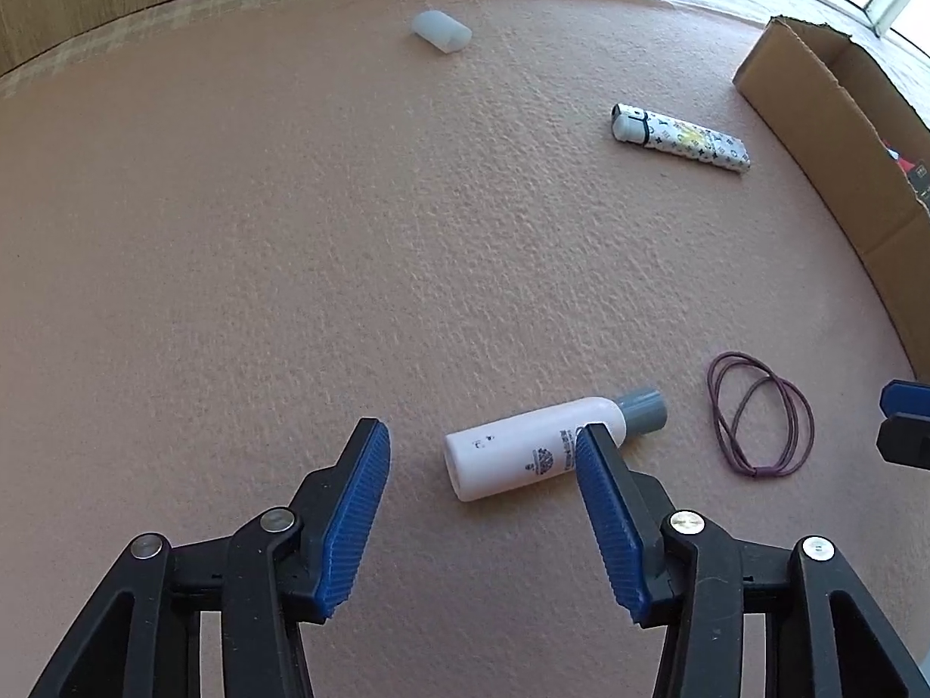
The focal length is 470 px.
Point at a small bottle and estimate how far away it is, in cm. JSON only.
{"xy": [534, 448], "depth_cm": 12.8}
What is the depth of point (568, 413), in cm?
13.6
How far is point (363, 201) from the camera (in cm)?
17.2
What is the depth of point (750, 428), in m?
0.164
